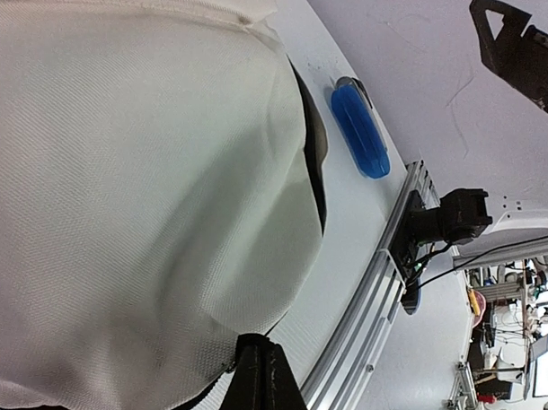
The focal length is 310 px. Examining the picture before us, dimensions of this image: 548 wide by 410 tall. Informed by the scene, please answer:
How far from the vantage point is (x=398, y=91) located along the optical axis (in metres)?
0.578

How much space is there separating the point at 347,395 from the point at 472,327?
0.745m

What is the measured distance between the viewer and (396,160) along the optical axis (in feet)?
1.998

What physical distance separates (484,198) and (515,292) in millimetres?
2790

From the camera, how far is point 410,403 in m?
0.443

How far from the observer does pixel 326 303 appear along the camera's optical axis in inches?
14.17

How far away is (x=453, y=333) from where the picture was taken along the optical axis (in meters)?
0.650

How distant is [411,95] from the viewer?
568mm

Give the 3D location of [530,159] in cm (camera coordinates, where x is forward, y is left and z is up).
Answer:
(48.8, -54.7, 9.4)

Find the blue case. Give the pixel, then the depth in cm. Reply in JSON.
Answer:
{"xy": [359, 132], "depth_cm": 46.6}

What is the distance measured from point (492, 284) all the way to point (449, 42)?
2926mm

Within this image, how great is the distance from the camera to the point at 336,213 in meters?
0.413

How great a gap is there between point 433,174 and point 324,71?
1.162ft

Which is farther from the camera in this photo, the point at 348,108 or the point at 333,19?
the point at 333,19

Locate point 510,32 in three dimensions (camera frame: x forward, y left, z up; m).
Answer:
(0.176, -0.202, 0.144)

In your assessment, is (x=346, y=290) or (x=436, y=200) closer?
(x=346, y=290)

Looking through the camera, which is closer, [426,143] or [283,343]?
[283,343]

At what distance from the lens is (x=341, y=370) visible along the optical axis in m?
0.337
